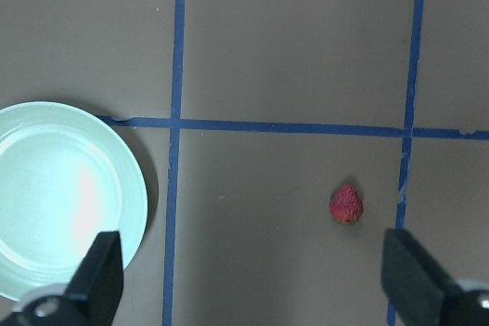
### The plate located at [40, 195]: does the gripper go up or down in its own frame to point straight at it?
You'd move down.

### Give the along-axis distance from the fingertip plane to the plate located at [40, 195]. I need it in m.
About 0.263 metres, forward only.

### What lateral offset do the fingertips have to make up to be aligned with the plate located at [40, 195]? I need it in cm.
Approximately 19.9 centimetres left.

